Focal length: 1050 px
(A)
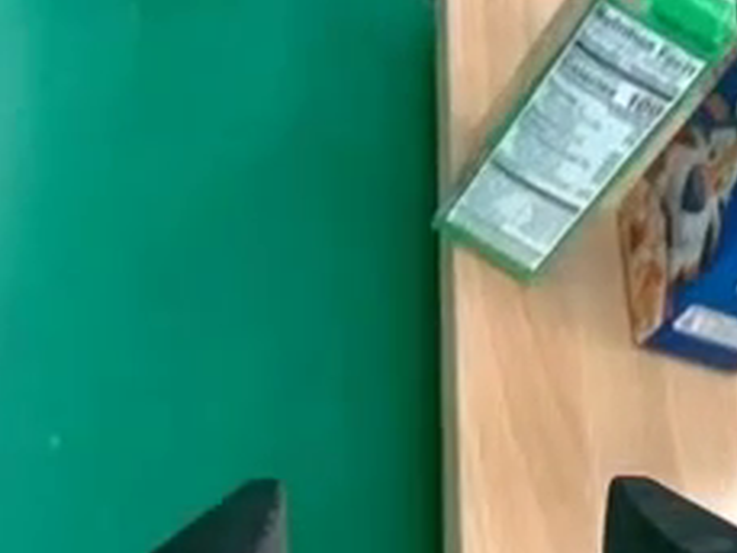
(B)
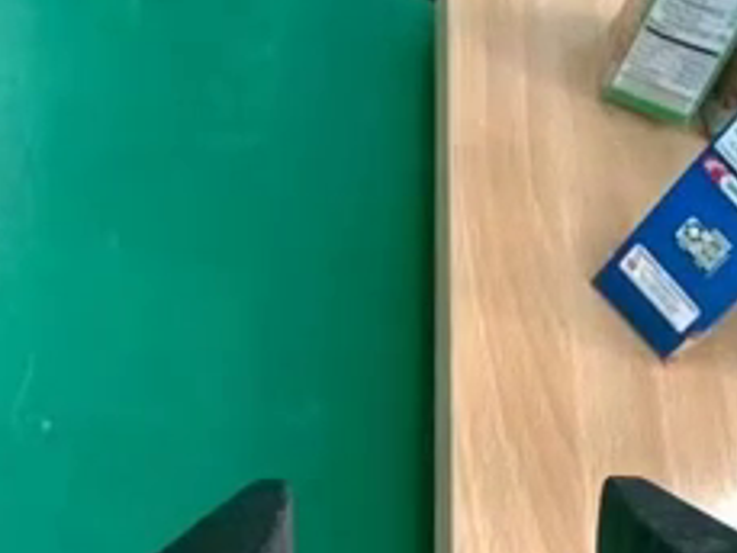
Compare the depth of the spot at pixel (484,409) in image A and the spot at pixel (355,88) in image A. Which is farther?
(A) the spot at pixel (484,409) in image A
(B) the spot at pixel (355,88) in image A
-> (B)
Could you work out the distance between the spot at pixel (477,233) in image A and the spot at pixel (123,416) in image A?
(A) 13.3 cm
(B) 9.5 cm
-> (A)
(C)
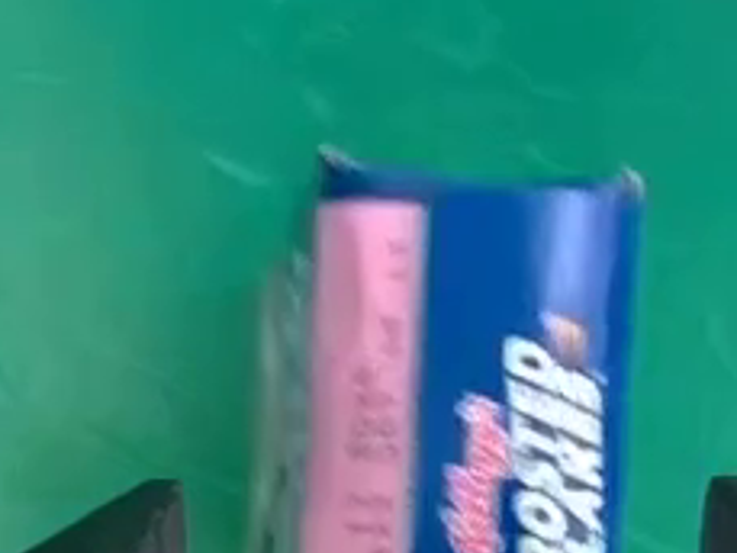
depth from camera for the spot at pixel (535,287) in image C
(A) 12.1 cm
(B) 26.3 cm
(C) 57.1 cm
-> (A)
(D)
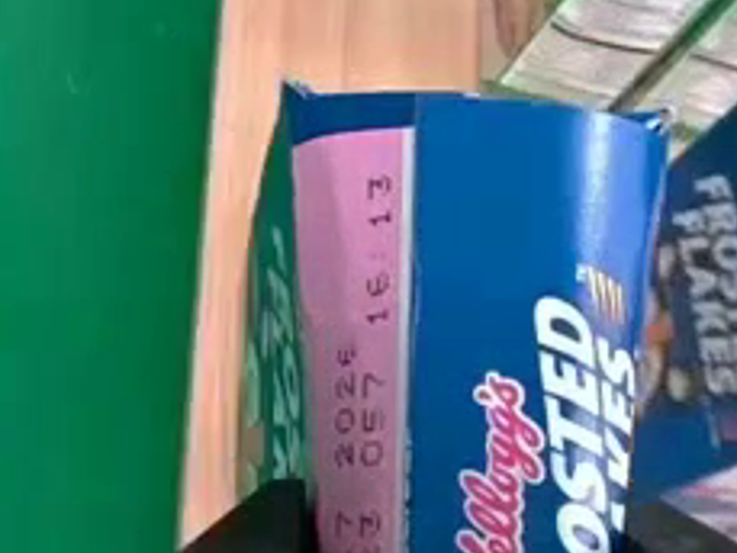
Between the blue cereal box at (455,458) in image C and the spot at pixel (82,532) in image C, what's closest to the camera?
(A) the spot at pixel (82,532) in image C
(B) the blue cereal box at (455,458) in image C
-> (A)
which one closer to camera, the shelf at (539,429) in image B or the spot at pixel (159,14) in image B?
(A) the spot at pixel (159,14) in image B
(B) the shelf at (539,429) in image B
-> (B)
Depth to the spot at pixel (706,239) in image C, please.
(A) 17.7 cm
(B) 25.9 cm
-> (B)
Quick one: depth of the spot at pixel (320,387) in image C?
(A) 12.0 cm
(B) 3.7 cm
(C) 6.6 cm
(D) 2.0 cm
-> (A)
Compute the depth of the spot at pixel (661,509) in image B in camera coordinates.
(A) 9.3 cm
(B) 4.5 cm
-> (A)
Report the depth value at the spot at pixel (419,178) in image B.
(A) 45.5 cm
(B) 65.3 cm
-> (A)
